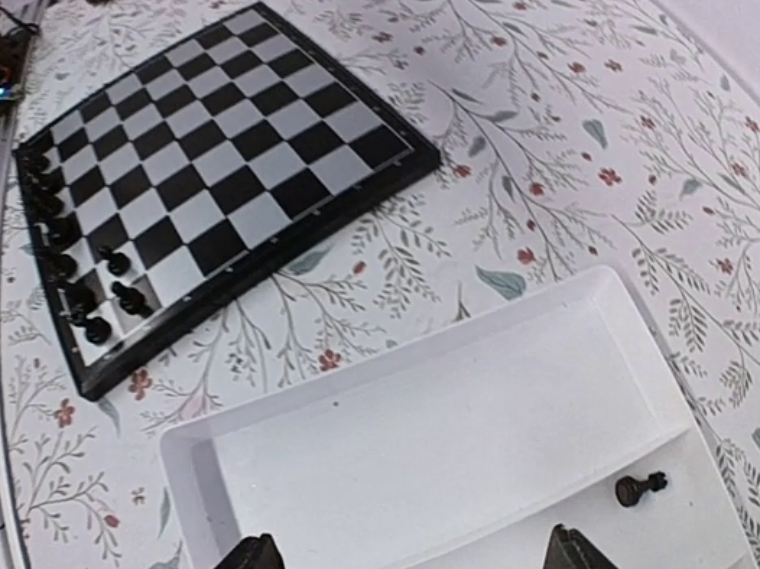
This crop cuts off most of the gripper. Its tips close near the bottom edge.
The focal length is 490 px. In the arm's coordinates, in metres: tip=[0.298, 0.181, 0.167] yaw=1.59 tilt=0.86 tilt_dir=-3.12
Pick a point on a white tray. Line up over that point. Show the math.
White tray: at (409, 477)
Spot straight below the gripper: (411, 532)
Error right in the picture ≈ 0.000 m
Error up in the picture ≈ 0.030 m
Picture right, in the arm's axes = (cos(yaw), sin(yaw)) = (cos(1.59), sin(1.59)) = (-0.019, 1.000)
Picture up, in the arm's axes = (-sin(yaw), cos(yaw)) = (-1.000, -0.019)
Move = error right × picture right + error up × picture up = 0.000 × (-0.019, 1.000) + 0.030 × (-1.000, -0.019) = (-0.030, -0.001) m
Target = tip + move = (0.298, 0.181) + (-0.030, -0.001) = (0.268, 0.180) m
Distance to move = √((-0.030)² + (-0.001)²) = 0.030 m
Lined up already (within 0.02 m)? 0.030 ≥ 0.02, so no
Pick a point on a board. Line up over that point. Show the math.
Board: at (233, 150)
Spot straight below the gripper: (411, 532)
Error right in the picture ≈ -0.120 m
Error up in the picture ≈ 0.246 m
Picture right, in the arm's axes = (cos(yaw), sin(yaw)) = (cos(1.59), sin(1.59)) = (-0.019, 1.000)
Picture up, in the arm's axes = (-sin(yaw), cos(yaw)) = (-1.000, -0.019)
Move = error right × picture right + error up × picture up = -0.120 × (-0.019, 1.000) + 0.246 × (-1.000, -0.019) = (-0.244, -0.125) m
Target = tip + move = (0.298, 0.181) + (-0.244, -0.125) = (0.054, 0.056) m
Distance to move = √((-0.244)² + (-0.125)²) = 0.274 m
Lined up already (within 0.02 m)? 0.274 ≥ 0.02, so no
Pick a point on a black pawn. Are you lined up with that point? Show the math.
Black pawn: at (133, 302)
Spot straight below the gripper: (411, 532)
Error right in the picture ≈ -0.168 m
Error up in the picture ≈ 0.127 m
Picture right, in the arm's axes = (cos(yaw), sin(yaw)) = (cos(1.59), sin(1.59)) = (-0.019, 1.000)
Picture up, in the arm's axes = (-sin(yaw), cos(yaw)) = (-1.000, -0.019)
Move = error right × picture right + error up × picture up = -0.168 × (-0.019, 1.000) + 0.127 × (-1.000, -0.019) = (-0.124, -0.170) m
Target = tip + move = (0.298, 0.181) + (-0.124, -0.170) = (0.174, 0.011) m
Distance to move = √((-0.124)² + (-0.170)²) = 0.210 m
Lined up (within 0.02 m)? 0.210 ≥ 0.02, so no
